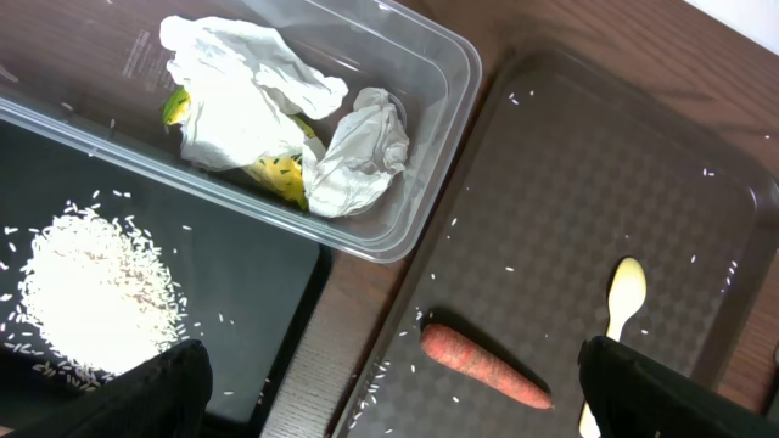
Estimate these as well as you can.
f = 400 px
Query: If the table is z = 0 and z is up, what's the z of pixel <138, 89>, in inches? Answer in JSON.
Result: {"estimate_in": 0.0}
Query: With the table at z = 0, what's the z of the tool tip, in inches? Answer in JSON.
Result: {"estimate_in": 8.5}
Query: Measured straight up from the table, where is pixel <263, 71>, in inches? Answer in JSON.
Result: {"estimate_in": 1.7}
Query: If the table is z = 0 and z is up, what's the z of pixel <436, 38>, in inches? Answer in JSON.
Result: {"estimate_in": 3.6}
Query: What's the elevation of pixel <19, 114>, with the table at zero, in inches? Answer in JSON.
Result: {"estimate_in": 2.7}
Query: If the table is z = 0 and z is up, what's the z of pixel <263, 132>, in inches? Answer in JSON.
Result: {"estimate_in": 1.4}
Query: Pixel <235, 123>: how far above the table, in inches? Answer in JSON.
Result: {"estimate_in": 1.2}
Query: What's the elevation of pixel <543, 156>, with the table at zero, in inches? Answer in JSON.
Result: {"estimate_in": 0.0}
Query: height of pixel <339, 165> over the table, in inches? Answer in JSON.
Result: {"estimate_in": 1.7}
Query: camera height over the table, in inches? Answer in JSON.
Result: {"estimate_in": 12.1}
